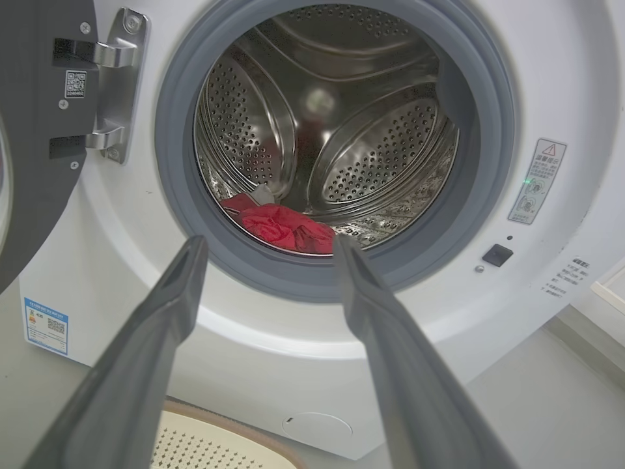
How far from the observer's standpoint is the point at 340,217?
75.7 cm

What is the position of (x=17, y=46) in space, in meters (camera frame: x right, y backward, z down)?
(-0.181, -0.170, -0.116)

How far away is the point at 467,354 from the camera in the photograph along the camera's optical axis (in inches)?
16.19

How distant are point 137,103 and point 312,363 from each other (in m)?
0.371

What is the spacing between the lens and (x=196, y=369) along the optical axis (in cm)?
46.1

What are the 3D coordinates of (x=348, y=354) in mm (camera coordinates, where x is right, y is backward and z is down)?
(46, -427, 155)

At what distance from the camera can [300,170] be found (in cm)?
70.9

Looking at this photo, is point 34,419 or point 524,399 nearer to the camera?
point 34,419

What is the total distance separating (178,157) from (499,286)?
0.368 metres

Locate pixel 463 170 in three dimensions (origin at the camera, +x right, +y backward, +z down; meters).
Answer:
(0.151, -0.339, -0.064)

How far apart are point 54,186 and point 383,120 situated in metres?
0.579

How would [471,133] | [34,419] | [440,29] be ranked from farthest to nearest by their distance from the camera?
[34,419]
[471,133]
[440,29]

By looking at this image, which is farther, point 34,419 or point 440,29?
point 34,419

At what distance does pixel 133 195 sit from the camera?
13.15 inches

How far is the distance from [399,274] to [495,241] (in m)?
0.101

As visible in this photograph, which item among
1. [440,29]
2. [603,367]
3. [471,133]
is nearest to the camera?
[440,29]

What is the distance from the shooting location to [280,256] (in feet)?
1.461

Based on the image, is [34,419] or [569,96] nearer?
[569,96]

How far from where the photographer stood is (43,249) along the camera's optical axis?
1.156ft

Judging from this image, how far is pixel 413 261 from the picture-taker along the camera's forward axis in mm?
367

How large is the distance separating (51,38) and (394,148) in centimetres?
61.8

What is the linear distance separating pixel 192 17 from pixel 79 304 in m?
0.381

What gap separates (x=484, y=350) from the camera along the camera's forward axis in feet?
1.336
